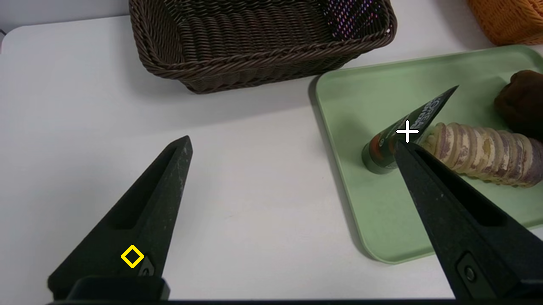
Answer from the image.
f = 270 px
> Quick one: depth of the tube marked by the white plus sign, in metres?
0.27 meters
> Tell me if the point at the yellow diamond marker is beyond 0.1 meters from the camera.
no
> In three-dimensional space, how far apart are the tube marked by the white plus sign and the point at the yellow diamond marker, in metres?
0.27 meters
